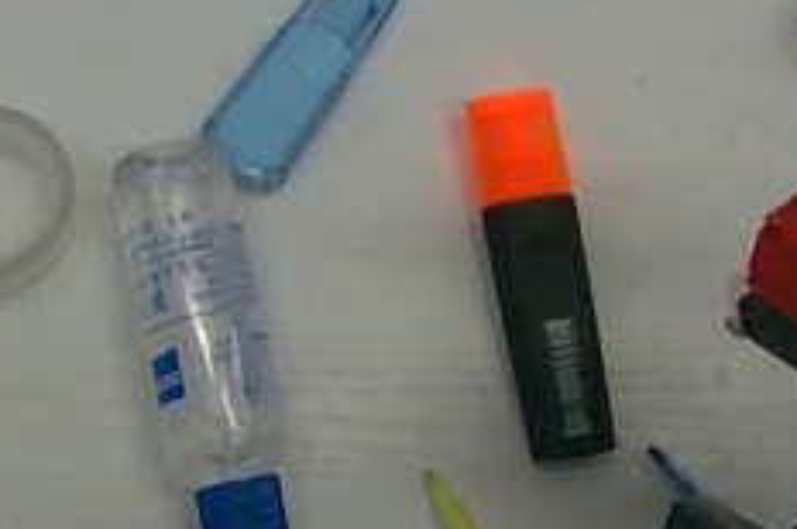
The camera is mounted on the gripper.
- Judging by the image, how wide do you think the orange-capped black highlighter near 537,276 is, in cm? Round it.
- 3 centimeters
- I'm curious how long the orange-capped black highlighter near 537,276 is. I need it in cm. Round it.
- 10 centimeters
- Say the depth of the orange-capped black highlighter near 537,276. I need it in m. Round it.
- 0.37 meters
